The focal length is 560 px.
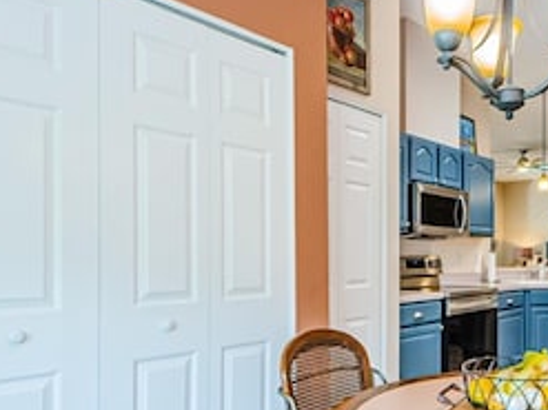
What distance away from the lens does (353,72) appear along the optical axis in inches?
119

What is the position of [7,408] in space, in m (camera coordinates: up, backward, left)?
(-0.59, -1.74, 0.72)

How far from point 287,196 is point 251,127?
1.01 ft

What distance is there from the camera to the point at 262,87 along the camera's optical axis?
2.42 metres

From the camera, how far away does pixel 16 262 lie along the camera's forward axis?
1799 mm

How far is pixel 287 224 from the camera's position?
242cm

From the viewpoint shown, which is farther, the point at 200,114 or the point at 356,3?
the point at 356,3

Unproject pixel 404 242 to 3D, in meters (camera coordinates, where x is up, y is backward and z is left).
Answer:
(-0.29, -4.23, -1.04)

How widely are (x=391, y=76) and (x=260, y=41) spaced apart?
1053 mm

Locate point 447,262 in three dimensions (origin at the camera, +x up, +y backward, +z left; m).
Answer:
(-0.49, -4.63, -1.51)

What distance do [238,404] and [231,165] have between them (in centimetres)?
93

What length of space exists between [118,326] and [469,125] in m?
4.14

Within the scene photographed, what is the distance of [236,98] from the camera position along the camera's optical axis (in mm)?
2339

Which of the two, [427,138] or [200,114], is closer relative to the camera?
[200,114]

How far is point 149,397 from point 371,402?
89 centimetres

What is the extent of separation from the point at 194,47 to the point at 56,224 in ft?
2.66

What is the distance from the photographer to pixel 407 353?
3279 millimetres

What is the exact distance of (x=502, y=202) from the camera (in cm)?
1068

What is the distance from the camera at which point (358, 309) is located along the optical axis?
2910 mm

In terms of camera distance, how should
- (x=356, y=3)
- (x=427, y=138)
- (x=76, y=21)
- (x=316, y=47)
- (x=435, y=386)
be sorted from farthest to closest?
1. (x=427, y=138)
2. (x=356, y=3)
3. (x=316, y=47)
4. (x=76, y=21)
5. (x=435, y=386)

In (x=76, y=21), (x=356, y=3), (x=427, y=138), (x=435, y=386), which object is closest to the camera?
(x=435, y=386)

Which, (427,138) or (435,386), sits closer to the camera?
(435,386)

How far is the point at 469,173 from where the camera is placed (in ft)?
14.3
